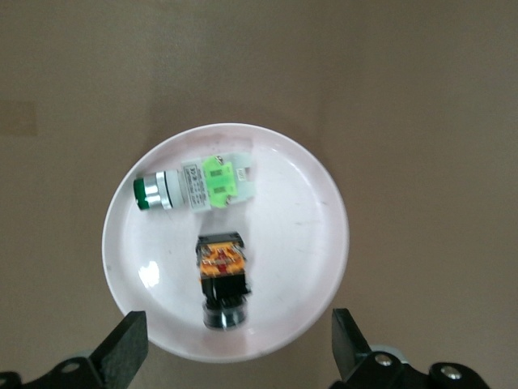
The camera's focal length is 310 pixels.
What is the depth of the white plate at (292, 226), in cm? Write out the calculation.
Physical span ~ 18.9 cm
Edges: (142, 158), (309, 326)
Span in the image = sqrt((309 - 142)**2 + (326 - 158)**2) = 237 px
Distance = focal length * physical span / span in the image = 310 * 18.9 / 237 = 24.7 cm
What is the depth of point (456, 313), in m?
0.307
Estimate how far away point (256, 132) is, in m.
0.232
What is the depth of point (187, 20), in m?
0.224
